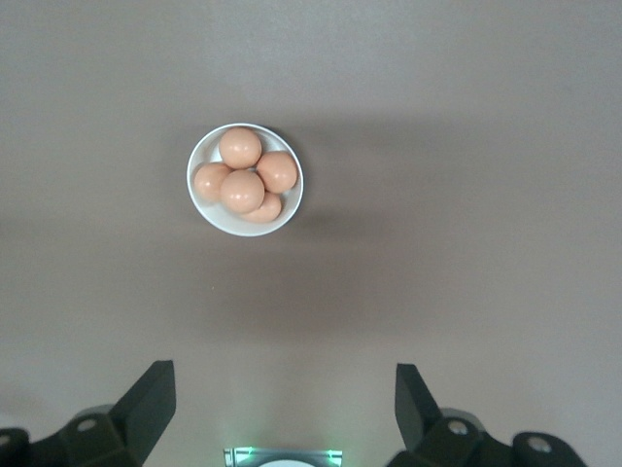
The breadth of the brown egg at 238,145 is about 4.0 cm.
